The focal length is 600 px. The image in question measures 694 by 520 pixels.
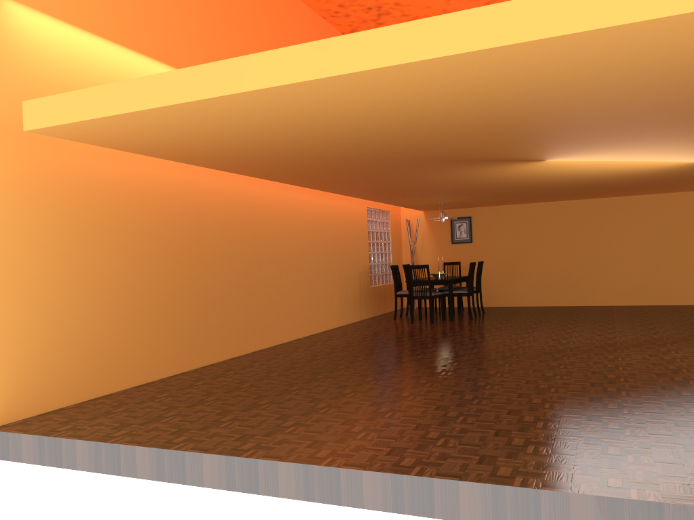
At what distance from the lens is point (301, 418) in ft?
11.4

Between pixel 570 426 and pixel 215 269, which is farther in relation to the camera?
pixel 215 269

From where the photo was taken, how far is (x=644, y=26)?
7.19 ft

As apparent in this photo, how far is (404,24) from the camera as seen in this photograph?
248 cm

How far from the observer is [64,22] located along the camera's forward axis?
4182 millimetres

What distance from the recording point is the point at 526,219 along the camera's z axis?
10008 millimetres

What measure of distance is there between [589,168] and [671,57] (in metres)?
3.55

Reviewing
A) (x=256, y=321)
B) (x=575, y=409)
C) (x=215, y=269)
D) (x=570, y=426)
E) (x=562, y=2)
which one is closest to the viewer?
(x=562, y=2)

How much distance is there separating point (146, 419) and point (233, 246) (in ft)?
8.47

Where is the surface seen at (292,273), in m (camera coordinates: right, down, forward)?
(-0.64, 0.16, 7.06)

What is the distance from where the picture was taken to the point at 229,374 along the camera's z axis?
196 inches

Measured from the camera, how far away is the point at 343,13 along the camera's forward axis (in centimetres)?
799

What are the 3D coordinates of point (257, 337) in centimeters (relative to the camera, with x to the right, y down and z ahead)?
(-94, 82, 631)

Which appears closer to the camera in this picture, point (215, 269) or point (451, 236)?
point (215, 269)

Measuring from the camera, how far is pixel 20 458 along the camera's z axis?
3434 millimetres

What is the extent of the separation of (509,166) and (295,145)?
2.38 meters

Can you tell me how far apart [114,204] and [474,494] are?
3.40 meters

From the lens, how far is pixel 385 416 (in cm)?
345

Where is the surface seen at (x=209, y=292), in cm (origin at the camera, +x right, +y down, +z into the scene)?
(-127, 31, 558)

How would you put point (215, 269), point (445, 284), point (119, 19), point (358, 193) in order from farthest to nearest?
point (445, 284)
point (358, 193)
point (215, 269)
point (119, 19)

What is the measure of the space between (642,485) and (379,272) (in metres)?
7.53

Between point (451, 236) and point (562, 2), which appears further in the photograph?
point (451, 236)

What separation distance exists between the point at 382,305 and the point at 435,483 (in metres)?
7.35
